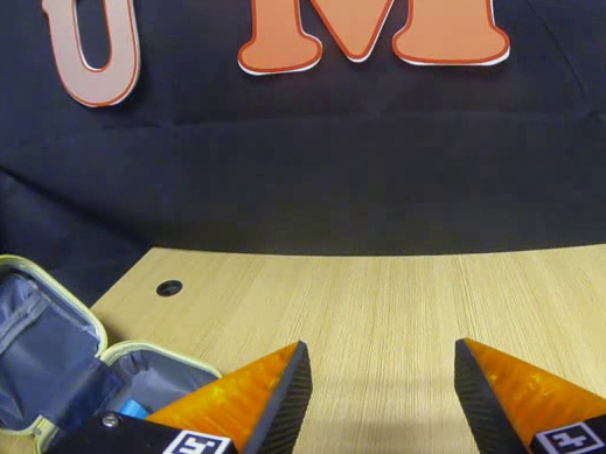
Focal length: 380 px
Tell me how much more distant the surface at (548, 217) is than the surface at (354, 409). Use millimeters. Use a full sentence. Subtracting the depth of the surface at (354, 409) from that of the surface at (548, 217) gives 116 millimetres.
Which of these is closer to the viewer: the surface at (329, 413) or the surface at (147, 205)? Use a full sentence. Looking at the surface at (329, 413) and the surface at (147, 205), the camera sits closer to the surface at (329, 413).
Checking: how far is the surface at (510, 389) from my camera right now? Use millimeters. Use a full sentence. Looking through the camera, the surface at (510, 389) is about 100 millimetres away.
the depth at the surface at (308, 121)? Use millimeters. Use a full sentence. Looking through the camera, the surface at (308, 121) is about 491 millimetres away.
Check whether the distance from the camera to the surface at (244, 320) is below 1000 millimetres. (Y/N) Y
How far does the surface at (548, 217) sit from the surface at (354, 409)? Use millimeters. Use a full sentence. From the surface at (354, 409) to the surface at (548, 217) it is 444 millimetres.
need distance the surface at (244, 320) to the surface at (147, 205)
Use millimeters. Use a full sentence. The surface at (147, 205) lies at a distance from the surface at (244, 320) of about 300 millimetres.
